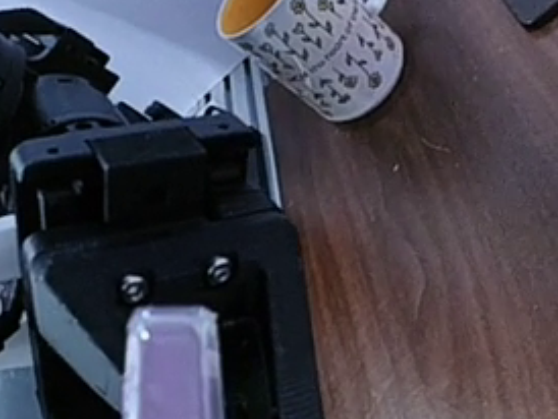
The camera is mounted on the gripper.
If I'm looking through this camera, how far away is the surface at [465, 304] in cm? 37.3 centimetres
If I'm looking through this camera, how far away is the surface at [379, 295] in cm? 42.2 centimetres
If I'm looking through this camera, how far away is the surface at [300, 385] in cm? 15.2 centimetres
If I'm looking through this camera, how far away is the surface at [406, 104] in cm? 49.2 centimetres
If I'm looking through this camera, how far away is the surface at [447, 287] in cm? 38.8 centimetres
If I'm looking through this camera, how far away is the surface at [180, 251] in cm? 16.2 centimetres
